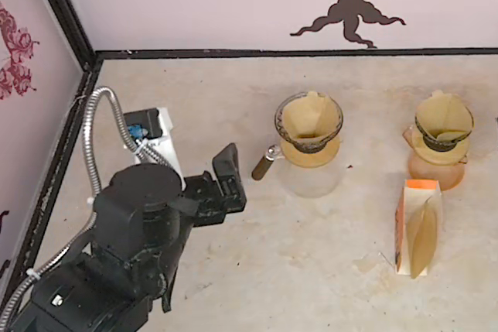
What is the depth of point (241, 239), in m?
0.955
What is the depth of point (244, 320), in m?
0.885
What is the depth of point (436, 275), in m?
0.913
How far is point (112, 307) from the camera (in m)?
0.457
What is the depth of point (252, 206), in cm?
99.7
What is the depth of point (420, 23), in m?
1.241
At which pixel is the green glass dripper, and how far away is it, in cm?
(448, 139), 95.2 cm
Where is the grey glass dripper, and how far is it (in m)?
(309, 143), 0.876 m
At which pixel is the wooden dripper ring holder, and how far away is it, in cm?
(312, 160), 91.6 cm
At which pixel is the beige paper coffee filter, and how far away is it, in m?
(313, 113), 0.929 m
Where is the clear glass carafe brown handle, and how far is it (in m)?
(305, 182), 1.025 m
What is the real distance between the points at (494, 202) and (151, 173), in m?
0.677
